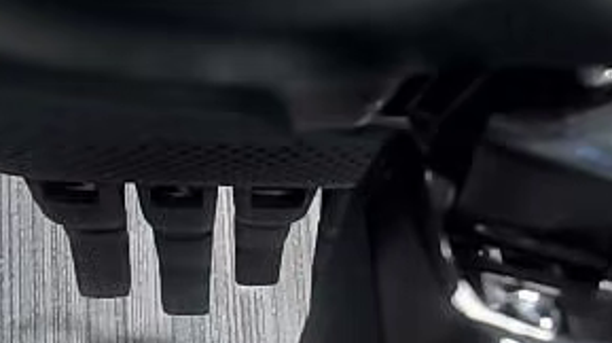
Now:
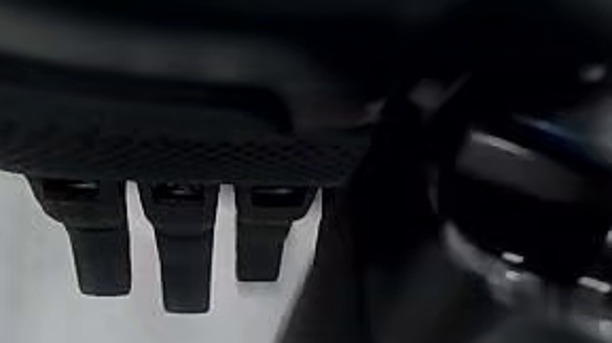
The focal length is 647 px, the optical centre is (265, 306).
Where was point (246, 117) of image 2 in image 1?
on the gripper
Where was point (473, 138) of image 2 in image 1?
on the gripper
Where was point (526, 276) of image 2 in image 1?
on the gripper
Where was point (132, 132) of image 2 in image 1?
on the gripper
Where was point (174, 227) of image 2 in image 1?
on the gripper
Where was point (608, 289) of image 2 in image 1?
on the gripper
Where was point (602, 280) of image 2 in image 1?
on the gripper
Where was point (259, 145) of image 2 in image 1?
on the gripper
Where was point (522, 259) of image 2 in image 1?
on the gripper
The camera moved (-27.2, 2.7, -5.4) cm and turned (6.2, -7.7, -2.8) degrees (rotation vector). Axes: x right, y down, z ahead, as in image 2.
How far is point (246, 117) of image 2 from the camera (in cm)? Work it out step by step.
Match in image 1: it moves with the camera, so can't triangulate
Depth ≈ 6.8 cm
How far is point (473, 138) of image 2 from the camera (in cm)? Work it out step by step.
Match in image 1: it moves with the camera, so can't triangulate
Depth ≈ 6.6 cm
